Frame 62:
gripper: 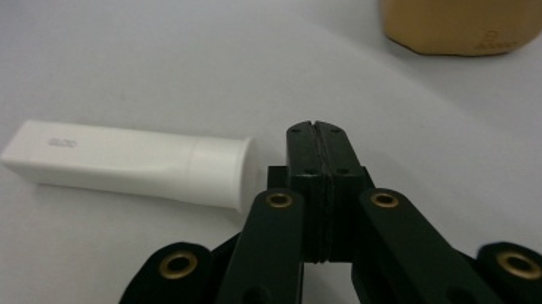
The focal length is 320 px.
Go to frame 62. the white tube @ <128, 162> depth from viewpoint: 10.9 cm
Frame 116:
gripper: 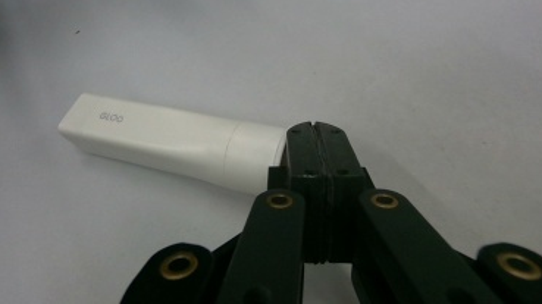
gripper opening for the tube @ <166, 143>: 2.3 cm
